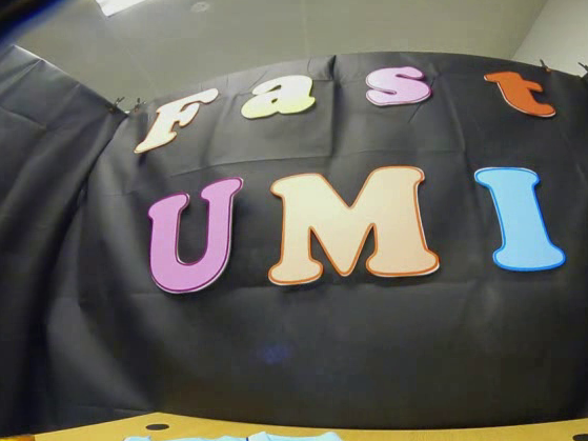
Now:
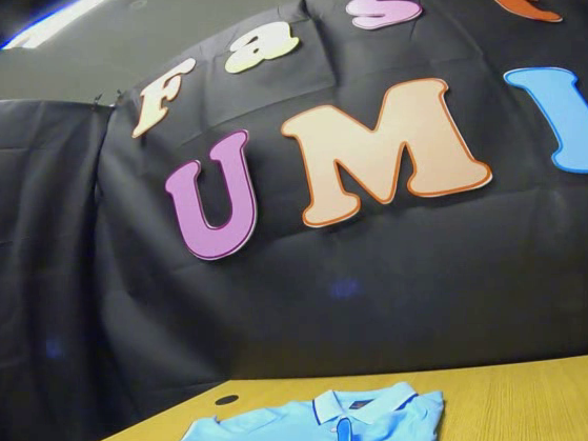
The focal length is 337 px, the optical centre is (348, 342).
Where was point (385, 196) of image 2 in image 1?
[345, 269]
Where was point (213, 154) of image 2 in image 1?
[204, 193]
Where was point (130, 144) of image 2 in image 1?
[129, 159]
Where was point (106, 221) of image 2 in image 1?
[80, 227]
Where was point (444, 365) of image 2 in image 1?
[364, 426]
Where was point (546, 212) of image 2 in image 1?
[477, 302]
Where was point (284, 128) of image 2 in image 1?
[274, 187]
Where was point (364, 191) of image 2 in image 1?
[328, 260]
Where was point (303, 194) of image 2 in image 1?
[274, 251]
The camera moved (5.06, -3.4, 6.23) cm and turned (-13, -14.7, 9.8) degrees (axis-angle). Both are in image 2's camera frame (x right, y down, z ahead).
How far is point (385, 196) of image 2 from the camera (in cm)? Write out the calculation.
In image 1: (345, 269)
Lens distortion: too large to triangulate
Estimated depth: about 55.1 cm
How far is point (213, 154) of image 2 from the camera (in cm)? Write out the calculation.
In image 1: (204, 193)
Lens distortion: too large to triangulate
Estimated depth: about 62.9 cm
